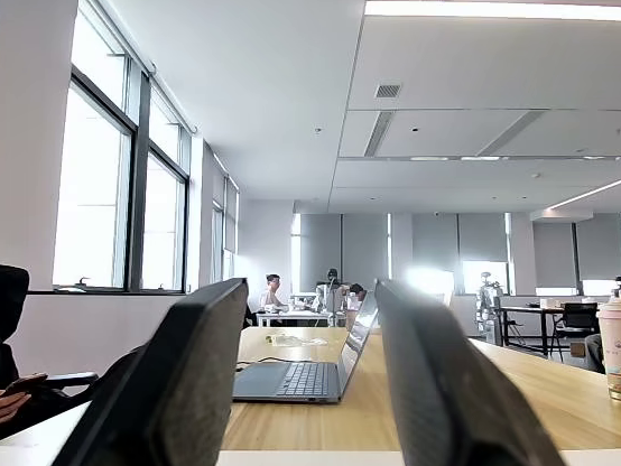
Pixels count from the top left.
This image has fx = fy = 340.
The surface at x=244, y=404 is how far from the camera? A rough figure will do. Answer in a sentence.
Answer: The surface at x=244, y=404 lies at roughly 512 millimeters from the camera.
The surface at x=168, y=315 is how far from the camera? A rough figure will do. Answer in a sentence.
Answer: The surface at x=168, y=315 lies at roughly 67 millimeters from the camera.
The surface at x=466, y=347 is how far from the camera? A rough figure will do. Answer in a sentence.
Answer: The surface at x=466, y=347 lies at roughly 67 millimeters from the camera.
